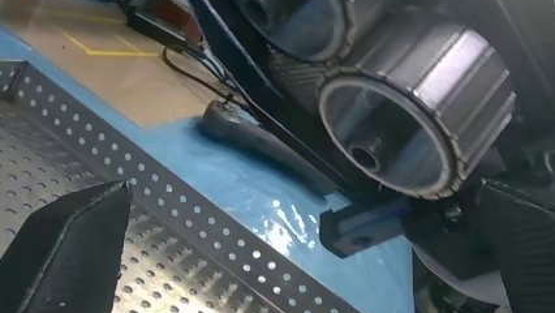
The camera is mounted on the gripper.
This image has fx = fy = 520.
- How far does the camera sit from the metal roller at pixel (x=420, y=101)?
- about 9.0 cm
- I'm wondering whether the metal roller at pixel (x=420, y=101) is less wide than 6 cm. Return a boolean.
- true
